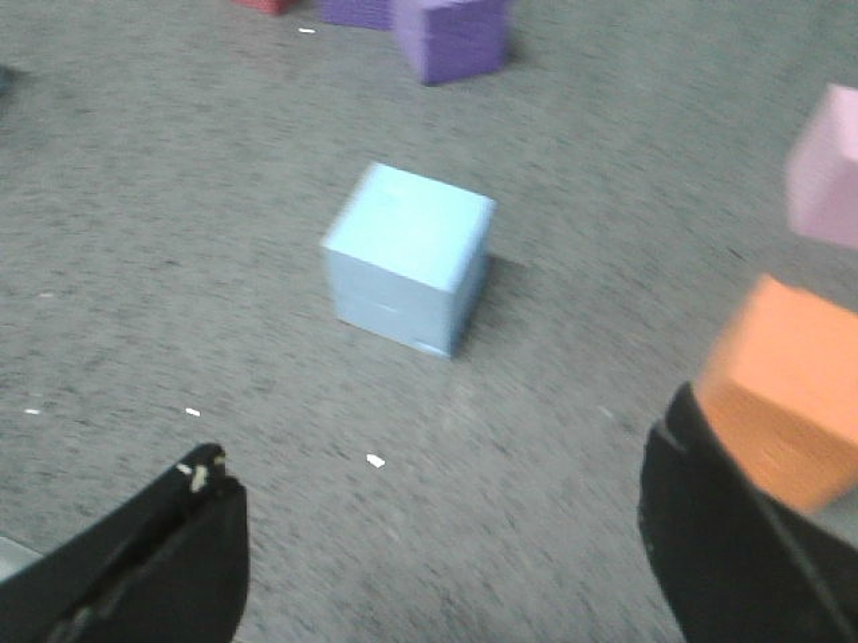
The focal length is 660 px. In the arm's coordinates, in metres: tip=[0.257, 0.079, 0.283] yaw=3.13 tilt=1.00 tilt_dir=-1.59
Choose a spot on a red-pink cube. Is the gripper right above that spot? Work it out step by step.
Red-pink cube: at (823, 157)
Going straight down, the gripper lands: below the image
Error right in the image: about 0.219 m
Error up in the image: about 0.243 m
Image right, in the arm's axes = (cos(yaw), sin(yaw)) = (cos(3.13), sin(3.13)) = (-1.000, 0.012)
Image up, in the arm's axes = (-sin(yaw), cos(yaw)) = (-0.012, -1.000)
Move = error right * image right + error up * image up = 0.219 * (-1.000, 0.012) + 0.243 * (-0.012, -1.000) = (-0.222, -0.240) m
Target = tip + move = (0.257, 0.079) + (-0.222, -0.240) = (0.035, -0.161) m
Length of the move = sqrt((-0.222)^2 + (-0.240)^2) = 0.327 m
Lined up (within 0.02 m)? 0.327 >= 0.02, so no
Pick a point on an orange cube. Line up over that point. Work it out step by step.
Orange cube: at (775, 389)
Going straight down, the gripper lands: below the image
Error right in the image: about 0.134 m
Error up in the image: about 0.085 m
Image right, in the arm's axes = (cos(yaw), sin(yaw)) = (cos(3.13), sin(3.13)) = (-1.000, 0.012)
Image up, in the arm's axes = (-sin(yaw), cos(yaw)) = (-0.012, -1.000)
Move = error right * image right + error up * image up = 0.134 * (-1.000, 0.012) + 0.085 * (-0.012, -1.000) = (-0.135, -0.083) m
Target = tip + move = (0.257, 0.079) + (-0.135, -0.083) = (0.122, -0.004) m
Length of the move = sqrt((-0.135)^2 + (-0.083)^2) = 0.158 m
Lined up already (within 0.02 m)? 0.158 >= 0.02, so no
